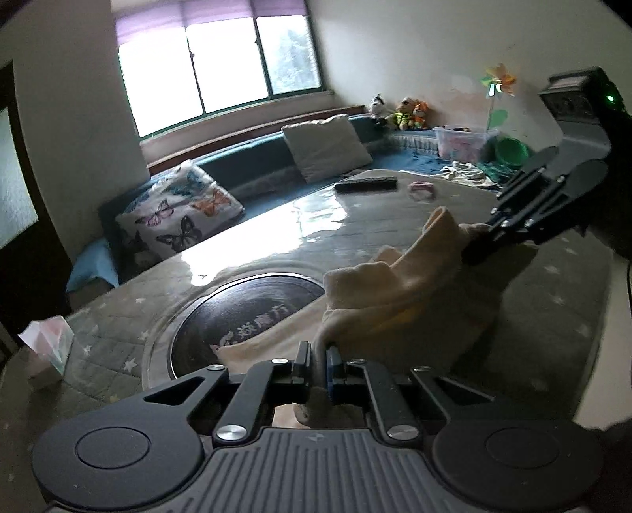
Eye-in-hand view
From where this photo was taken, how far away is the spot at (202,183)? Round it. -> It's 1.6 metres away.
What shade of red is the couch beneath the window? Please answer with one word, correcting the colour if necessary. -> Blue
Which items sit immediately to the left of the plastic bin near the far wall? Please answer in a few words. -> Small stuffed toys
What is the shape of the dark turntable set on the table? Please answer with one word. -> Round
